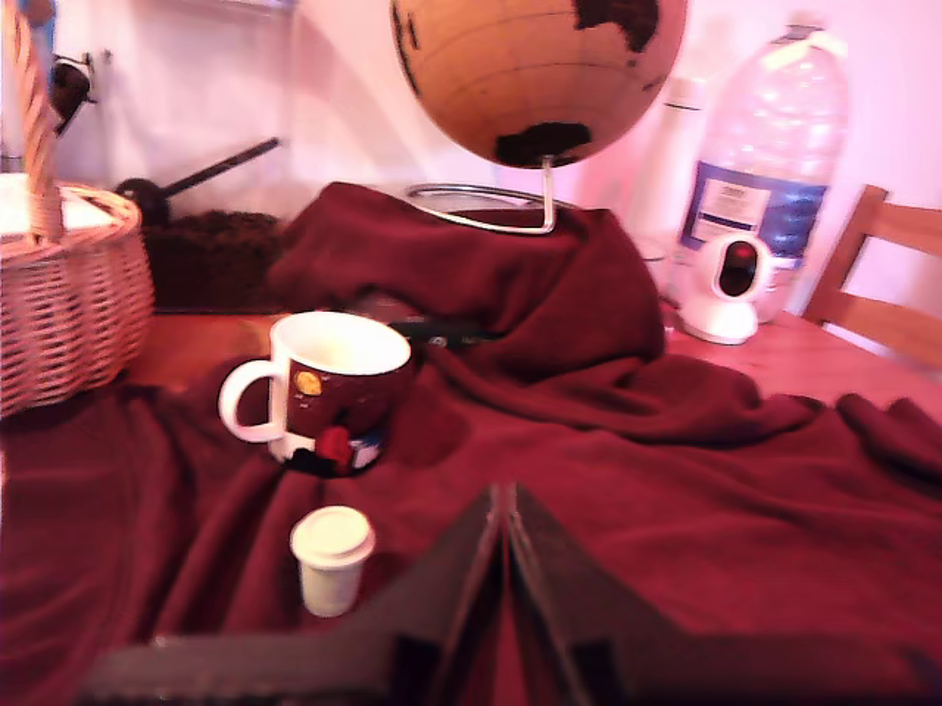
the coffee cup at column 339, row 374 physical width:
77 millimetres
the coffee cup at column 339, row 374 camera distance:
370 millimetres
